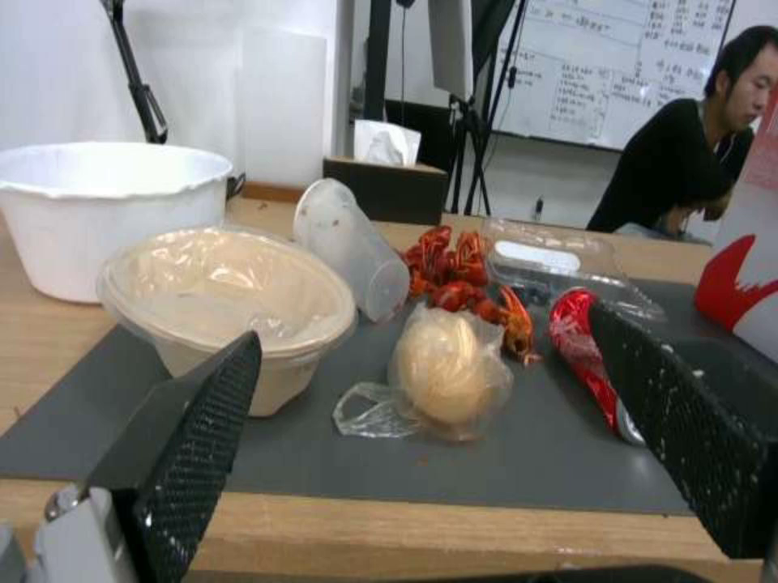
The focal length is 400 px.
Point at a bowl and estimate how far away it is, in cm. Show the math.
Pixel: (190, 288)
Endpoints: (169, 370), (277, 238)
Size in pixels = √((277 - 169)² + (370 - 238)²) = 171 px
Actual size ≈ 13.3 cm
Depth = focal length × actual size / size in pixels = 400 × 13.3 / 171 = 31.1 cm
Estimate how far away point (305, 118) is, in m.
0.73
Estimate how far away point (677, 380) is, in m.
0.08
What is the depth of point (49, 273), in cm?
36.2
